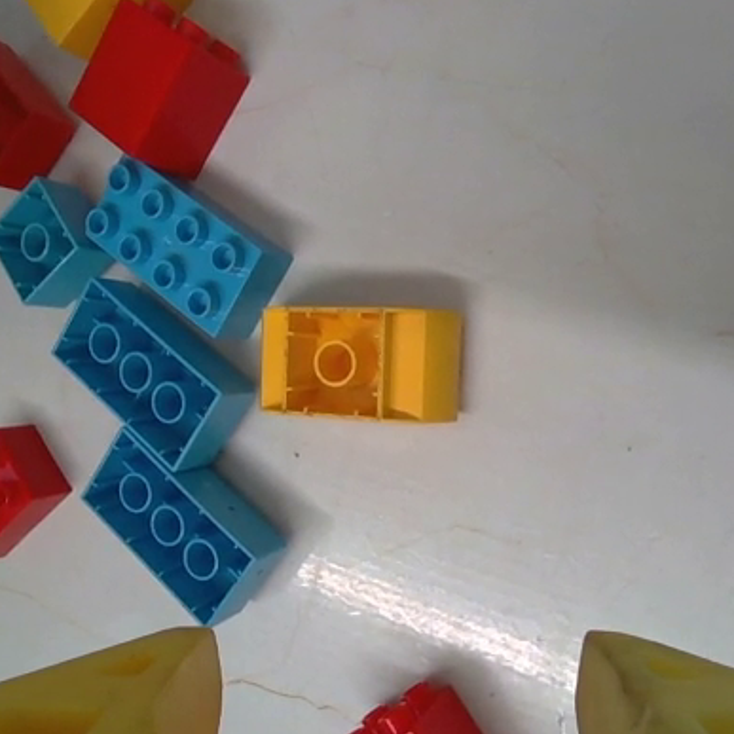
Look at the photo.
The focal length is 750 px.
1. 20 centimetres forward along the gripper axis — would that still leave it short of the red lego located at [6, 484]?
No.
2. 30 centimetres forward along the gripper axis — would that still leave it short of the yellow lego located at [361, 363]?
No.
3. 10 centimetres forward along the gripper axis — would that still leave it short of the blue brick located at [213, 268]?
Yes.
4. Estimate the left/right move needed to align the gripper with the red lego located at [6, 484]. No need to be exact.
Left: 14 centimetres.
5. Check whether the end effector's approach axis comes within 3 centimetres of the yellow lego located at [361, 363].
Yes.
